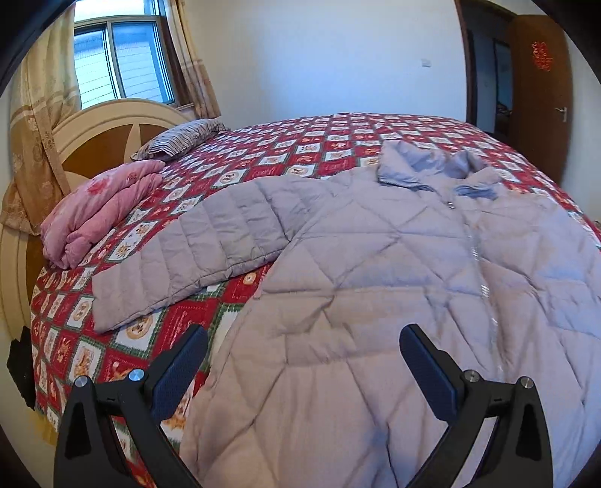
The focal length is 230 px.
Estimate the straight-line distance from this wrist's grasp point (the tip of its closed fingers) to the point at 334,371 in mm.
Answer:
64

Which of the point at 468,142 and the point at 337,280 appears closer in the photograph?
the point at 337,280

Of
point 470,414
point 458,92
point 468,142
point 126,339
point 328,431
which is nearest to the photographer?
point 470,414

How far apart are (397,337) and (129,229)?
2.073 ft

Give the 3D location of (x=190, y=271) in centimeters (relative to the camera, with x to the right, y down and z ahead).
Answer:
(-15.4, 1.7, 29.0)

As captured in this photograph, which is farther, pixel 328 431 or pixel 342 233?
pixel 342 233

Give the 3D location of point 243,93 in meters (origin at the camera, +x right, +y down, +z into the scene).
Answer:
(-0.560, -1.572, 1.741)

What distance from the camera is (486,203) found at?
287mm

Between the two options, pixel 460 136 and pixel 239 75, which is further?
pixel 239 75

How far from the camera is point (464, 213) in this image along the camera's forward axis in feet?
0.899

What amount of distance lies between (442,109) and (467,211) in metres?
2.193

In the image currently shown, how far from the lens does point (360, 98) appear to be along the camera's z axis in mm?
1704

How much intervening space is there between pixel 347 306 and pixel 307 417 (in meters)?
0.102

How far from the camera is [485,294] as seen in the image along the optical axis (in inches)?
7.00

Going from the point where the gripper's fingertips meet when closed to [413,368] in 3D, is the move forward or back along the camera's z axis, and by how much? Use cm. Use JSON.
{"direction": "back", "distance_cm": 4.2}

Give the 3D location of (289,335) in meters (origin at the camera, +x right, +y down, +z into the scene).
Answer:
(-0.012, 0.066, 0.193)

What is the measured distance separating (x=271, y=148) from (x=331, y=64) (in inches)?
62.16

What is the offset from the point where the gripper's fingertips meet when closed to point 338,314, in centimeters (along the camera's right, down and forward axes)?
(3.1, 1.4, 6.6)

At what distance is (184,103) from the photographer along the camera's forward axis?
4.635ft

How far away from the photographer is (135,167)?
626 mm

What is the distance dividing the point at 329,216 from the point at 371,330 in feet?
0.556

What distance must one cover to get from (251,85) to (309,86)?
54.4cm

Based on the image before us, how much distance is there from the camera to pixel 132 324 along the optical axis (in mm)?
254

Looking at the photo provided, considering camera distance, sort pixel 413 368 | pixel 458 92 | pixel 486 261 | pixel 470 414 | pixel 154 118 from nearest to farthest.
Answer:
pixel 470 414
pixel 413 368
pixel 486 261
pixel 154 118
pixel 458 92

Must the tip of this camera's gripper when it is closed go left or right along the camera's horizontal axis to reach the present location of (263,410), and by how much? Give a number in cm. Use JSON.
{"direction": "left", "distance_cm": 3.0}

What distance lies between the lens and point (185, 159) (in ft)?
3.151

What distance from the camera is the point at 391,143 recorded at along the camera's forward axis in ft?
1.299
